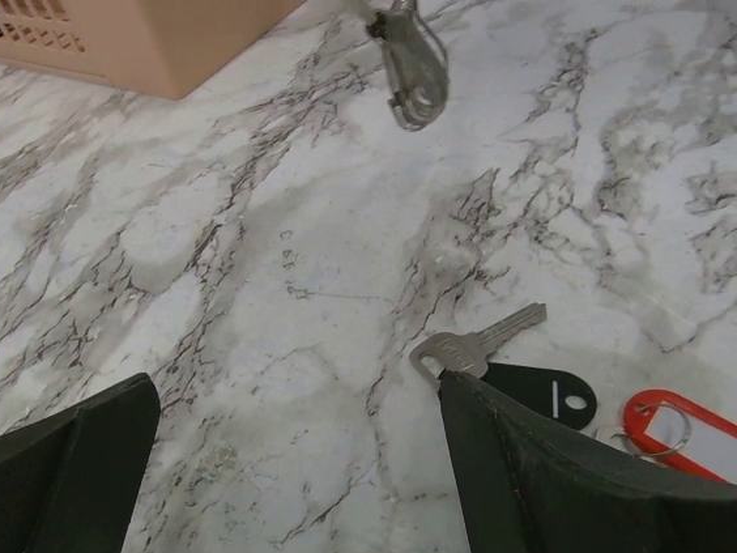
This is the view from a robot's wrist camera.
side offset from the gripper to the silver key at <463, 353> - 55 millimeters to the right
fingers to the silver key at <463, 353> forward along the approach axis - 22 millimeters
